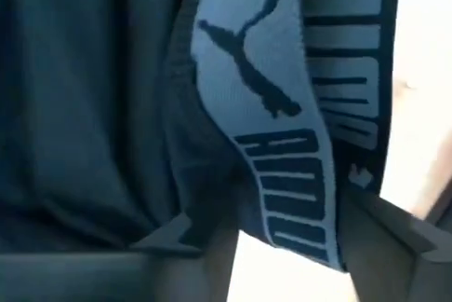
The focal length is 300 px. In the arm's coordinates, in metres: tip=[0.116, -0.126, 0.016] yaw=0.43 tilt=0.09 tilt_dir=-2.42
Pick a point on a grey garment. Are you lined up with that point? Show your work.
Grey garment: pixel (69, 186)
Spot straight below the gripper: (288, 186)
Error right in the image ~ -0.091 m
Error up in the image ~ -0.009 m
Image right, in the arm's axes = (cos(yaw), sin(yaw)) = (cos(0.43), sin(0.43)) = (0.909, 0.417)
Image up, in the arm's axes = (-sin(yaw), cos(yaw)) = (-0.417, 0.909)
Move = error right * image right + error up * image up = -0.091 * (0.909, 0.417) + (-0.009) * (-0.417, 0.909) = (-0.079, -0.046) m
Target = tip + move = (0.116, -0.126) + (-0.079, -0.046) = (0.037, -0.172) m
Distance to move = sqrt((-0.079)**2 + (-0.046)**2) = 0.091 m
Lined up (within 0.02 m)? 0.091 >= 0.02, so no
